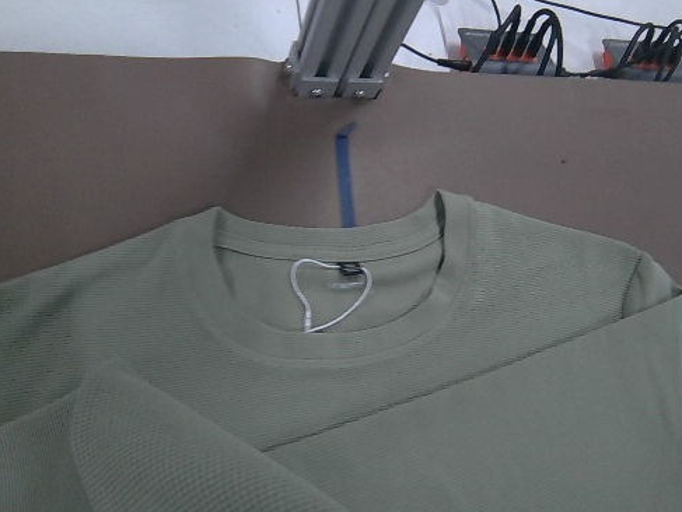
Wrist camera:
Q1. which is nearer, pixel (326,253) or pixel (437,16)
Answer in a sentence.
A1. The nearer one is pixel (326,253).

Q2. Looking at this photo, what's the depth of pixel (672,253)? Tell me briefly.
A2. Maybe 48.9 centimeters.

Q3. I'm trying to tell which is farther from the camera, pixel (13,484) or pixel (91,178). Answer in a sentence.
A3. My answer is pixel (91,178).

